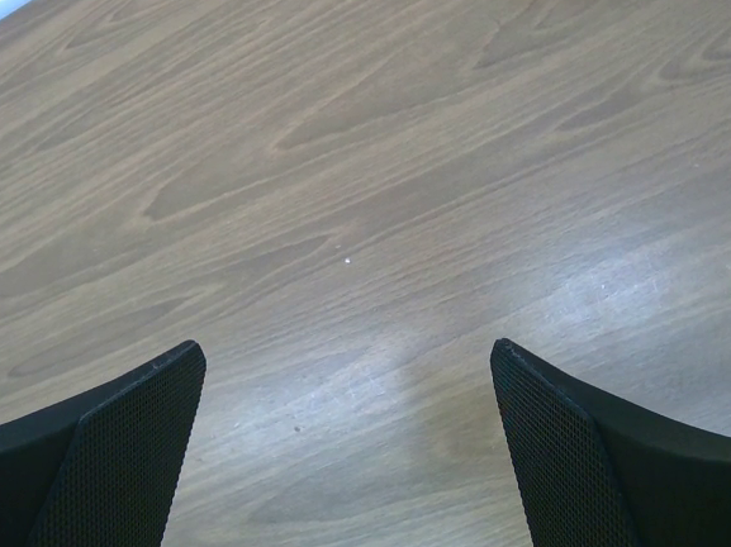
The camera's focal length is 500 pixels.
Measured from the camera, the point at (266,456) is 29.0 cm away.
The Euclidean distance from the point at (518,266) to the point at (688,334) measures 8.8 cm.
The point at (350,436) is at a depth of 27.9 cm.
